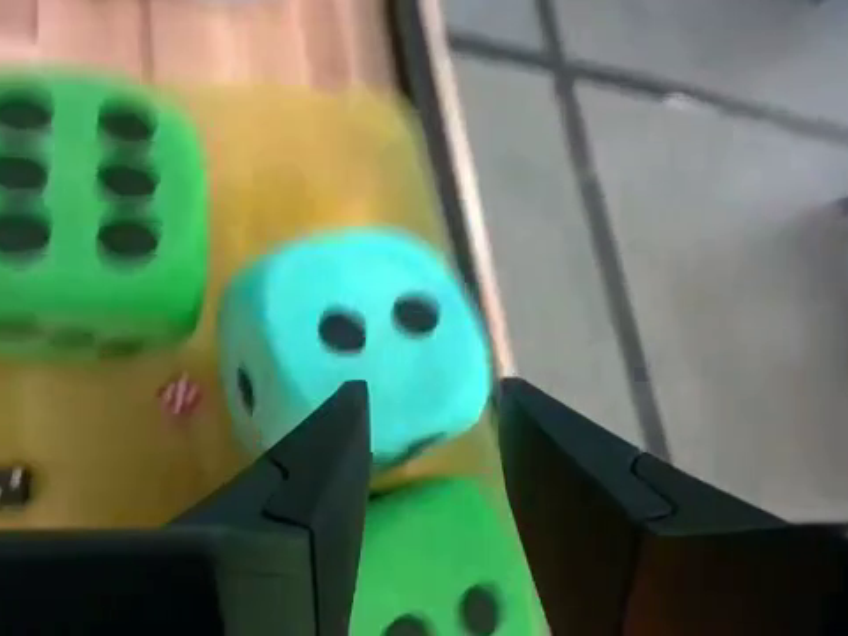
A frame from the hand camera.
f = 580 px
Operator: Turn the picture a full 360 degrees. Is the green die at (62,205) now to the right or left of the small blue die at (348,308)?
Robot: left
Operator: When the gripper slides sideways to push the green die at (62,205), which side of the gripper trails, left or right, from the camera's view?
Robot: right
